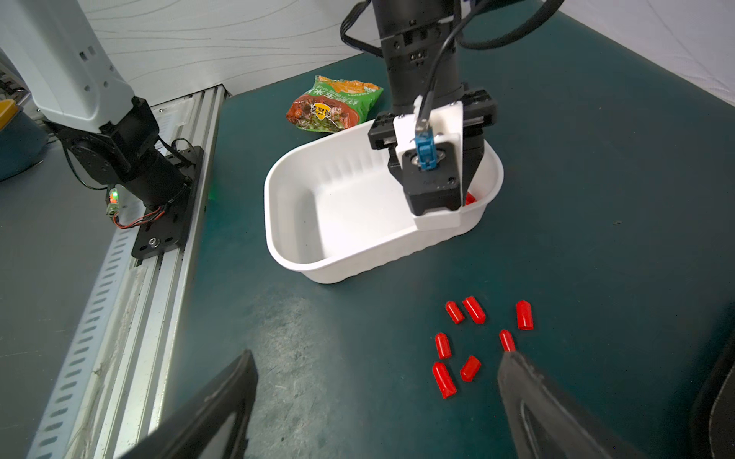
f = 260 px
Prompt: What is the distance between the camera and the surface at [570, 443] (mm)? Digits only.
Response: 58

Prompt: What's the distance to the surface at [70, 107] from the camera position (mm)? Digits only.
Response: 263

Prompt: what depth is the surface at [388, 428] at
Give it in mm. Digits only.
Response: 219

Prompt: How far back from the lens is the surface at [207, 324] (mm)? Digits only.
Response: 294

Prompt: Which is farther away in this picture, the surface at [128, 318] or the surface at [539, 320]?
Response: surface at [128, 318]

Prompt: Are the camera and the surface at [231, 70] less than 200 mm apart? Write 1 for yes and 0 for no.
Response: 0

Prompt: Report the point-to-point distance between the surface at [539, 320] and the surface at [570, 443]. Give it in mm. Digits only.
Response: 224

